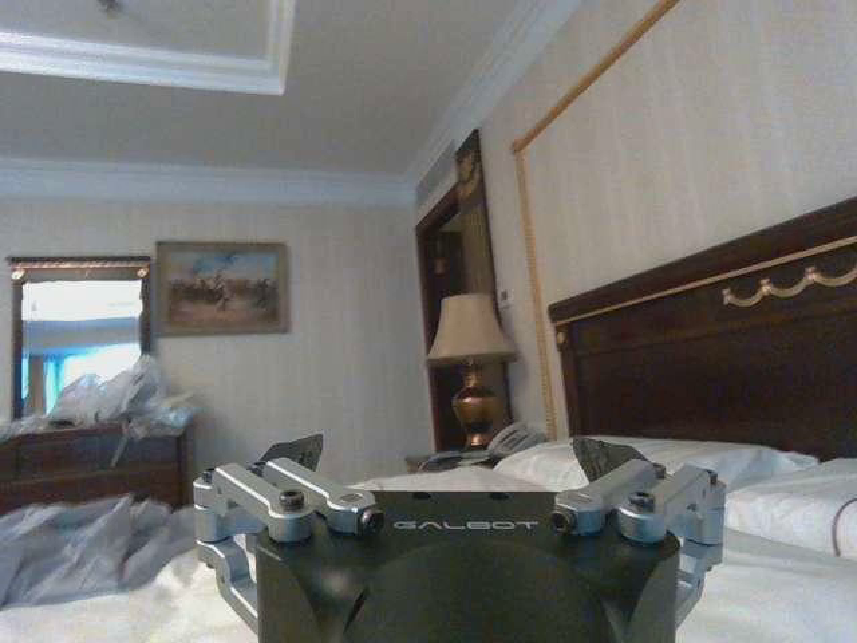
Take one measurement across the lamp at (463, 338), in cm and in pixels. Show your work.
True size ≈ 59.9 cm
Opposite edges: (446, 297), (496, 414)
Size in pixels = √((496 - 446)² + (414 - 297)²) = 127 px
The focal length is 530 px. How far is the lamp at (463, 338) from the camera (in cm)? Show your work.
Distance = focal length · true size / size in pixels = 530 · 59.9 / 127 = 250.0 cm
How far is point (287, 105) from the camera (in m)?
2.84
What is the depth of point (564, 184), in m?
2.11
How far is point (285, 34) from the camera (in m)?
2.30
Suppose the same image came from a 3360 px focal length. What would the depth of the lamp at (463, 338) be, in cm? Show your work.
Distance = focal length · true size / size in pixels = 3360 · 59.9 / 127 = 1584.8 cm
